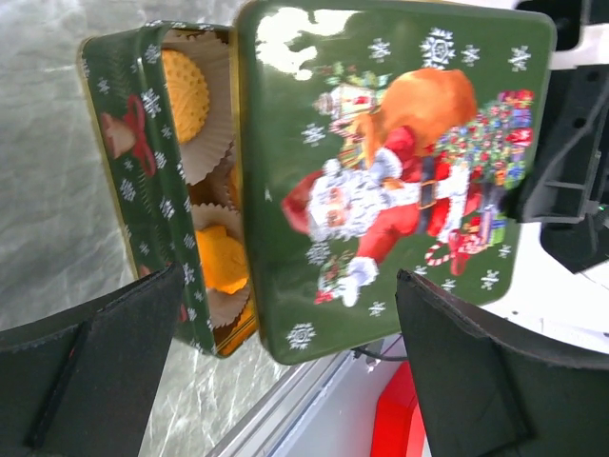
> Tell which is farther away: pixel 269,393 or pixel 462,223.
Probably pixel 269,393.
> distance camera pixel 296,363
About 18.7 cm from the camera.
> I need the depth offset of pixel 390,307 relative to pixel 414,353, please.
Depth difference is 7.6 cm.
